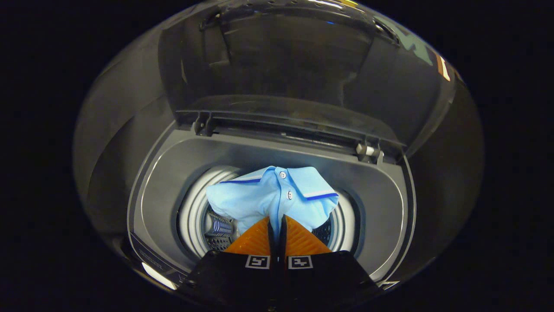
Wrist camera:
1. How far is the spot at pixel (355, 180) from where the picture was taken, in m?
0.188m
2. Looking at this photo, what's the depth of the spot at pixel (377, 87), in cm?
11.2cm
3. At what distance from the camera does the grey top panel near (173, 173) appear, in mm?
169mm
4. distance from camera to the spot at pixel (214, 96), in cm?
15.8cm
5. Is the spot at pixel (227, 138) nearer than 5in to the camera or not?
No
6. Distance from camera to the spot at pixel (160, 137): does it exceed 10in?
No
